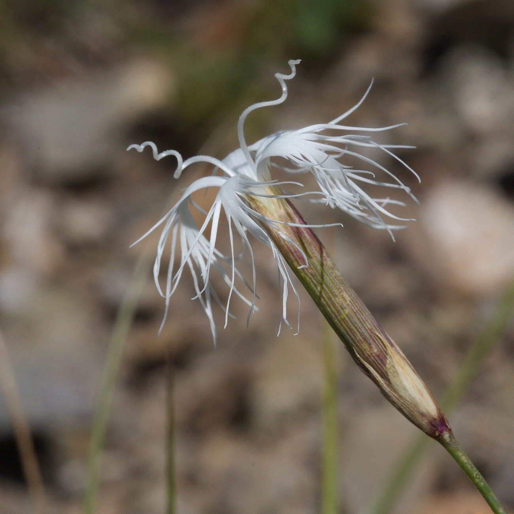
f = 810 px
How much is the width of the dianthus flower seen at x=301, y=246, in centimeters? -> 2.4
how big is the flower bud sheath lengthwise
(in centimeters) -> 2.5
The dianthus flower seen at x=301, y=246, length end to end, in centimeters? -> 4.3
How far from the camera would you say the flower bud sheath is, in centimeters? -> 6.6
